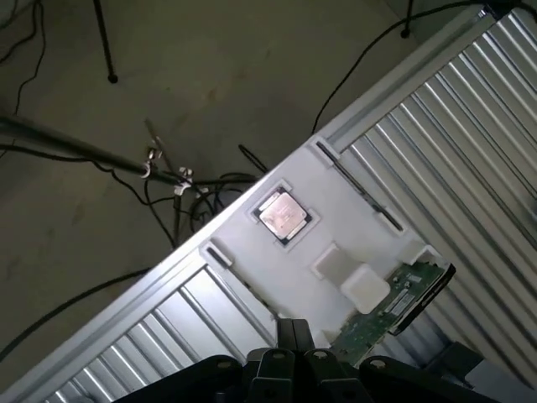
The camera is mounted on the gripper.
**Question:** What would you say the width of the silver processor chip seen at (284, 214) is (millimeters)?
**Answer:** Approximately 53 millimeters.

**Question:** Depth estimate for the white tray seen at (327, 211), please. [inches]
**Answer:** It's about 15.0 inches away.

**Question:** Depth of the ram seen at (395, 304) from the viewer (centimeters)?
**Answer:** 32.5 centimeters or so.

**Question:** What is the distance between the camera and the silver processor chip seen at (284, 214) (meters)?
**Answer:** It's roughly 0.367 meters from the lens.

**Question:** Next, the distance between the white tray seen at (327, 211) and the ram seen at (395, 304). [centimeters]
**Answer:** Somewhere around 12.2 centimeters.

